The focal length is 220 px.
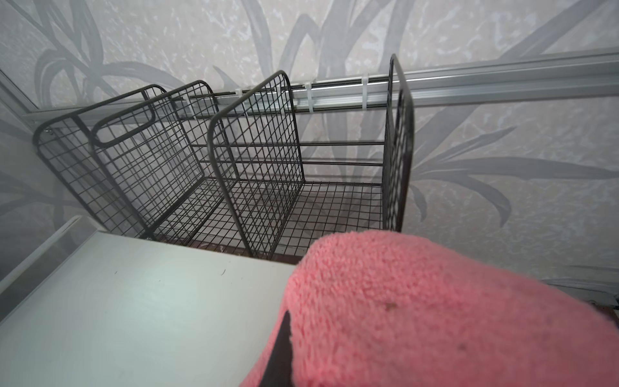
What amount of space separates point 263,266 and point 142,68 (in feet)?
1.296

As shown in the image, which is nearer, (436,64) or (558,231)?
(436,64)

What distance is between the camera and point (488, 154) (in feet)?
1.023

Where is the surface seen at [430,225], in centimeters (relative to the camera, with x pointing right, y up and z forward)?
(25.3, -5.7, 42.9)

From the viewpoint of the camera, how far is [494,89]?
230 millimetres

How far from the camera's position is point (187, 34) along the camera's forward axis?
30.8 centimetres

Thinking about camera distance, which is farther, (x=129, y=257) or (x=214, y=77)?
(x=214, y=77)

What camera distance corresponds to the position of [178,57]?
334mm

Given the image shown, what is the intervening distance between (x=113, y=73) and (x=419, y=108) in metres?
0.511

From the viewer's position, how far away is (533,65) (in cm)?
21.4

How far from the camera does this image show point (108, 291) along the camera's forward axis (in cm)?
18.1

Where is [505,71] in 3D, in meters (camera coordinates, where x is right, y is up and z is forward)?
(0.204, 0.116, 0.218)

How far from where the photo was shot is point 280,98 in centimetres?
28.7

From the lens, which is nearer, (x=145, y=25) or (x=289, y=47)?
(x=289, y=47)

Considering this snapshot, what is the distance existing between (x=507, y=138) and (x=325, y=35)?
274 mm

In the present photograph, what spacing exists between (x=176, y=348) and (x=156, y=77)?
396 mm

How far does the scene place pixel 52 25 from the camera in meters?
0.352

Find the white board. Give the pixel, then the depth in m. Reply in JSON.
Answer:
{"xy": [134, 302], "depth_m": 0.169}

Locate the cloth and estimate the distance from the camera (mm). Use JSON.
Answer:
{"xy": [436, 302], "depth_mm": 84}
